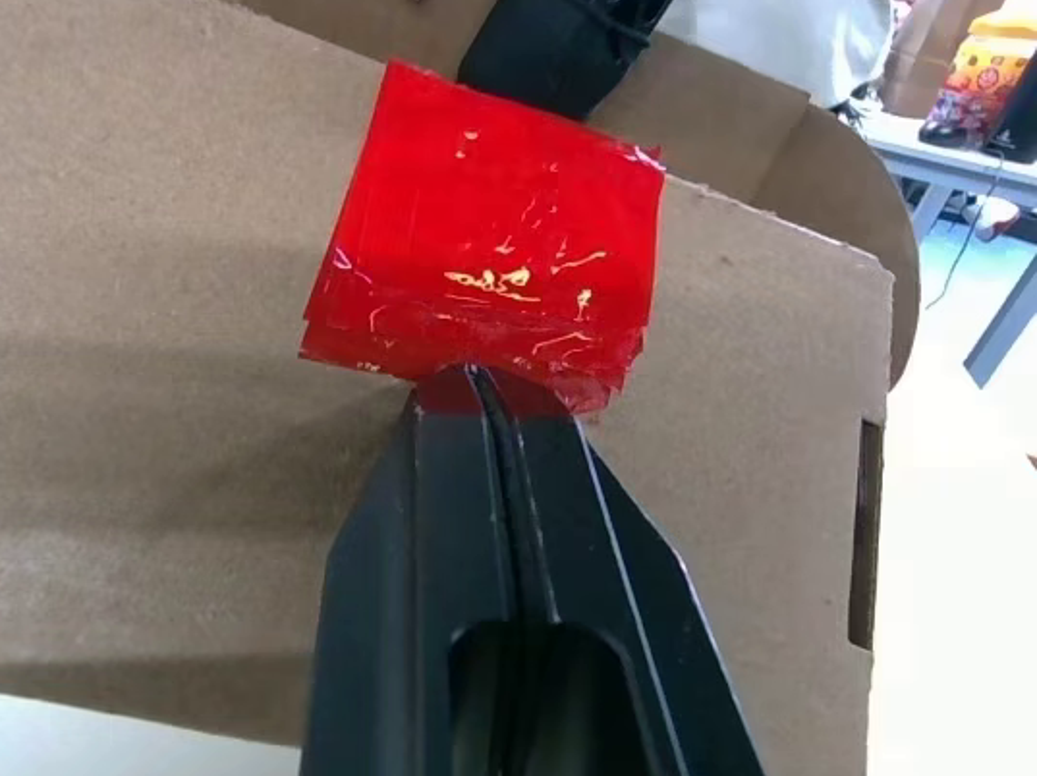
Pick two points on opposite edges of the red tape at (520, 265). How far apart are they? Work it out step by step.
Physical size ~ 4.5 cm
Edges: (341, 206), (651, 309)
Apparent size = sqrt((651 - 341)**2 + (309 - 206)**2) = 327 px
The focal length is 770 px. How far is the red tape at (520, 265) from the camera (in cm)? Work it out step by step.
Distance = focal length * physical size / apparent size = 770 * 4.5 / 327 = 10.6 cm
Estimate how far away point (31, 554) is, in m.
0.084
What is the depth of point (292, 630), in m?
0.088
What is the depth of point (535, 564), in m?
0.063
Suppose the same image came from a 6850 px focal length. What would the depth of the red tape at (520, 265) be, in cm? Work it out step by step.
Distance = focal length * physical size / apparent size = 6850 * 4.5 / 327 = 94.3 cm
